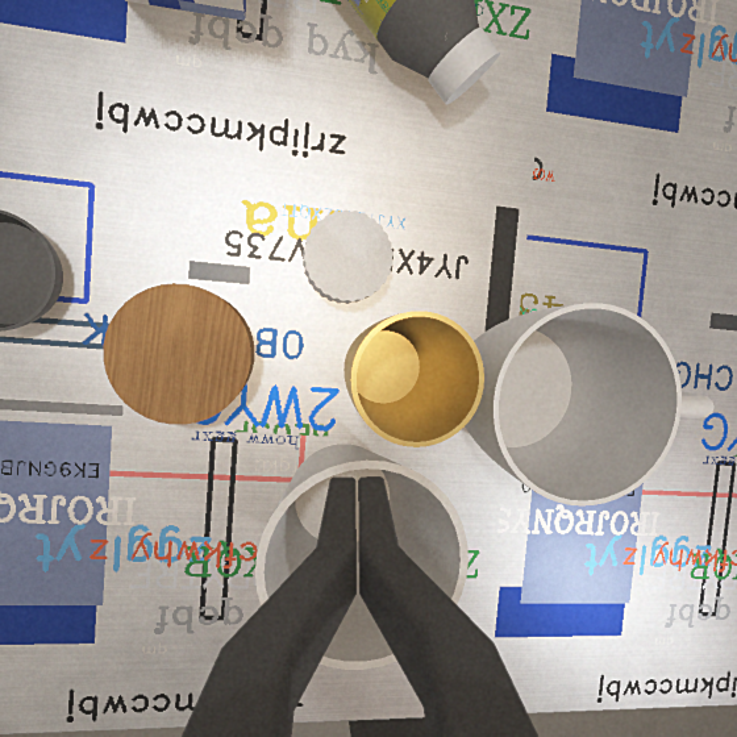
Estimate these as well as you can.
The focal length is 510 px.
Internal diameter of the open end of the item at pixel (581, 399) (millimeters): 76
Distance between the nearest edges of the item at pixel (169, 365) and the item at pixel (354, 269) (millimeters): 35
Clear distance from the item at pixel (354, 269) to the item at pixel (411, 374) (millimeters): 13
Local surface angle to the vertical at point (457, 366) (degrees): 3
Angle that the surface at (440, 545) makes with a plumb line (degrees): 9
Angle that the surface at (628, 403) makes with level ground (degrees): 86
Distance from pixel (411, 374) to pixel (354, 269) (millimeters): 61
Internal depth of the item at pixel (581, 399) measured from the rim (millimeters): 67
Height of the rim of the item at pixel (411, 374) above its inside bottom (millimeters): 68
